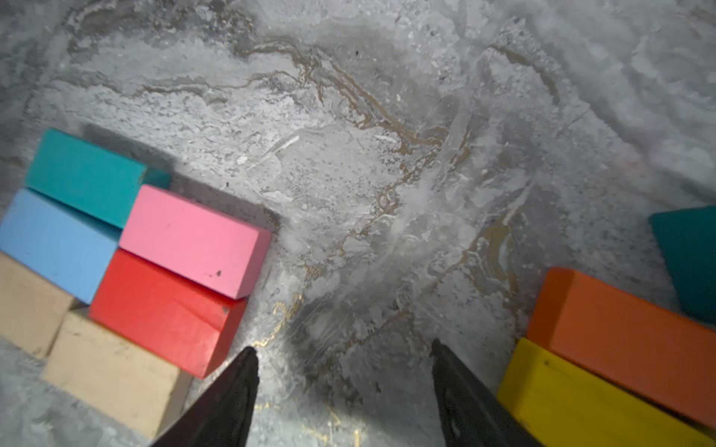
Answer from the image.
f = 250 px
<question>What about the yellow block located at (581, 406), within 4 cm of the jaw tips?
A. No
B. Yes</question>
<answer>A</answer>
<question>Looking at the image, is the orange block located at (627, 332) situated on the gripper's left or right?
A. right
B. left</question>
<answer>A</answer>
